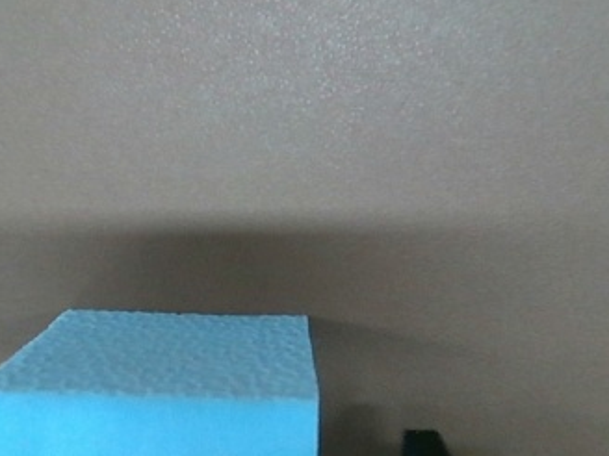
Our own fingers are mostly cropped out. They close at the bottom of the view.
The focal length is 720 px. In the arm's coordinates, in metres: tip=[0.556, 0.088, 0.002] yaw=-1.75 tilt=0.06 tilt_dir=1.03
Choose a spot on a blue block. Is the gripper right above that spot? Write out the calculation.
Blue block: at (145, 436)
Where the gripper would land: (198, 446)
Gap right in the image ≈ -0.002 m
Gap up in the image ≈ 0.025 m
Image right, in the arm's axes = (cos(yaw), sin(yaw)) = (cos(-1.75), sin(-1.75)) = (-0.178, -0.984)
Image up, in the arm's axes = (-sin(yaw), cos(yaw)) = (0.984, -0.178)
Move = gap right × image right + gap up × image up = -0.002 × (-0.178, -0.984) + 0.025 × (0.984, -0.178) = (0.025, -0.002) m
Target = tip + move = (0.556, 0.088) + (0.025, -0.002) = (0.581, 0.086) m
Length of the move = √(0.025² + (-0.002)²) = 0.025 m
Lined up (within 0.02 m)? 0.025 ≥ 0.02, so no
